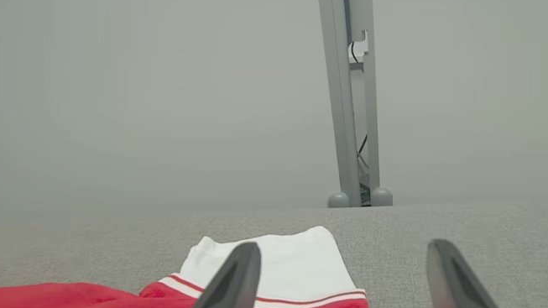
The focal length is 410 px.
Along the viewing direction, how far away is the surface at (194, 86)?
28.1 inches

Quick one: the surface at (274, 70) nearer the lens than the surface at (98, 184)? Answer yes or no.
yes

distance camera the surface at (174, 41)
27.3 inches

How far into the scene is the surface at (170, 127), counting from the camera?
29.4 inches

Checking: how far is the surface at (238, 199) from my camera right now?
30.4 inches

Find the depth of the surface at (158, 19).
27.0 inches

